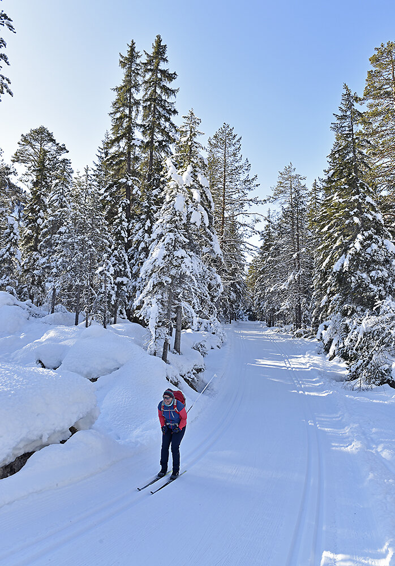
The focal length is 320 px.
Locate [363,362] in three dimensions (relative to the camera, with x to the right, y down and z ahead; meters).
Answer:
(7.13, 3.42, 13.60)

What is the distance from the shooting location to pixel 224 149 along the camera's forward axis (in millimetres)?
24469

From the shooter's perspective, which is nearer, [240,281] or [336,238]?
[336,238]

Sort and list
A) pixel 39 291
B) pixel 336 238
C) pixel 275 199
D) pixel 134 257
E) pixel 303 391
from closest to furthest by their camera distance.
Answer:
1. pixel 303 391
2. pixel 336 238
3. pixel 134 257
4. pixel 39 291
5. pixel 275 199

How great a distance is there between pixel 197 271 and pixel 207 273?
129 centimetres

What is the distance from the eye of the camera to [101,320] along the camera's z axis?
27531mm

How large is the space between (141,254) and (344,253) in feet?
38.9

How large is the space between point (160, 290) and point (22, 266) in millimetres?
16721

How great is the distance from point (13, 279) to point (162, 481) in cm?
2224

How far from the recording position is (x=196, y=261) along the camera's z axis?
1424 centimetres

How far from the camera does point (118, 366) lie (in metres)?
10.9

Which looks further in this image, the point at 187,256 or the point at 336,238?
the point at 336,238

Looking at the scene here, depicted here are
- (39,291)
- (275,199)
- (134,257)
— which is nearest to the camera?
(134,257)

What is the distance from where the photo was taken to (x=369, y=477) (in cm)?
637

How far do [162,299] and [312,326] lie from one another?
62.6 ft

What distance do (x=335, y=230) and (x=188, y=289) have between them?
936 centimetres

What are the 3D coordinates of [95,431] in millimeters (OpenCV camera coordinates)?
(-2161, 3130, 6680)

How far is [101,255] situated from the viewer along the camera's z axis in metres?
21.2

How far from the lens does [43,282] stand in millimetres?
25297

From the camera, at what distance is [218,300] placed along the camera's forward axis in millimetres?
20906

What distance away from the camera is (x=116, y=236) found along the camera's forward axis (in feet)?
72.9

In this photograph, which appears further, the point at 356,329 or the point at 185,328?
the point at 185,328

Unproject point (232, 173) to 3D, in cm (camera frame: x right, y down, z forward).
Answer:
(266, -836, 2409)
